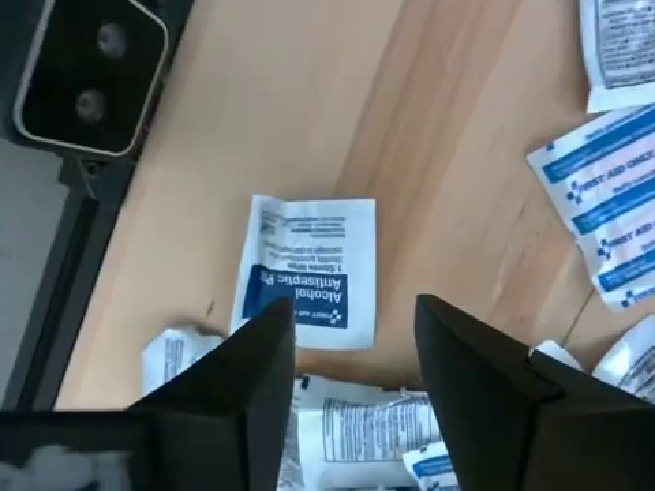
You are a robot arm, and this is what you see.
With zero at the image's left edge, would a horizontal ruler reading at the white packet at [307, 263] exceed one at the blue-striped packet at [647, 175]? No
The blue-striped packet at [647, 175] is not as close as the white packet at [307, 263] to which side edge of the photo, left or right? Left
